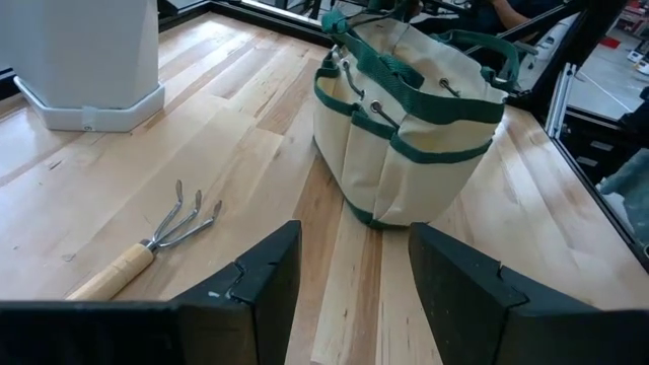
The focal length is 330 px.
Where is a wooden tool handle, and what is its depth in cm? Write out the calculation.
Pixel: (106, 283)
Edge pixels: (104, 270), (120, 289)
Size in the image = √((120 - 104)² + (289 - 270)²) = 25 px
Actual size ≈ 1.7 cm
Distance from the camera = focal length × actual size / size in the image = 330 × 1.7 / 25 = 22.4 cm
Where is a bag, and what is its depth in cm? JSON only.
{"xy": [409, 112], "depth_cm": 23.6}
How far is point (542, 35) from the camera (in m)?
0.617
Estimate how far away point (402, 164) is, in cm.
26.5
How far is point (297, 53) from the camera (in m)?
0.596
